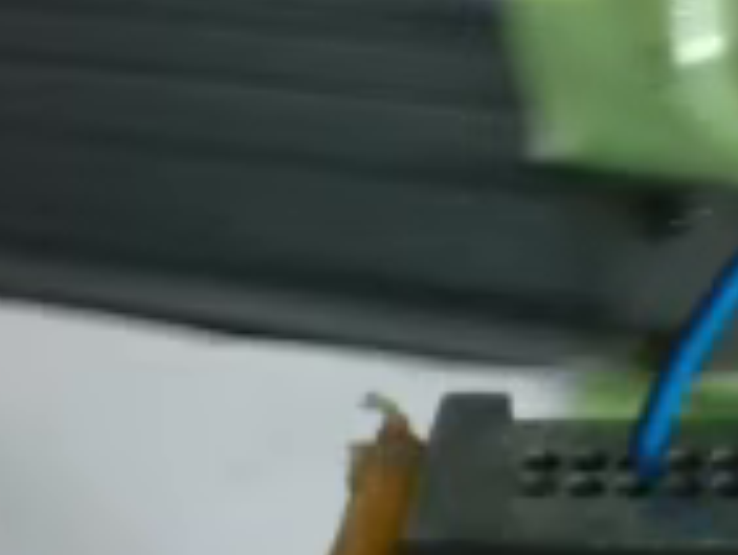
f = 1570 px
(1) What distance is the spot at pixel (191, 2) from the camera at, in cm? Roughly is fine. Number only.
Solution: 36
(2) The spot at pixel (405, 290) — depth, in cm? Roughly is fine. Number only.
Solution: 35
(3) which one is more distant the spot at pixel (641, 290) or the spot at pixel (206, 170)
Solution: spot at pixel (206, 170)
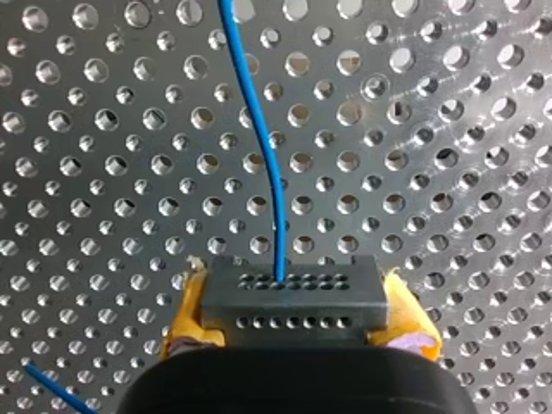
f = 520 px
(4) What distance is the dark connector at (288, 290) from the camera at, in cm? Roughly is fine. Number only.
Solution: 12
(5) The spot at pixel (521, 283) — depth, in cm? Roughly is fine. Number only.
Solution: 24
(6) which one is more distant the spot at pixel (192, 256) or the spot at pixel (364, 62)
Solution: spot at pixel (192, 256)
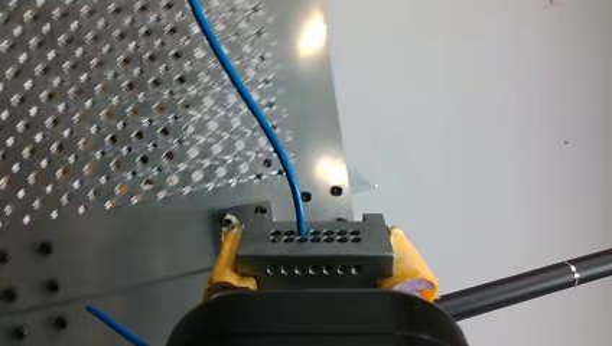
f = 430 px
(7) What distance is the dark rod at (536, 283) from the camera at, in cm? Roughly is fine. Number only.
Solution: 48
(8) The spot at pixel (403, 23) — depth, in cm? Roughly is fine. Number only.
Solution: 107
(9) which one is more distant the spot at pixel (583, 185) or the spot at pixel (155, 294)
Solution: spot at pixel (583, 185)
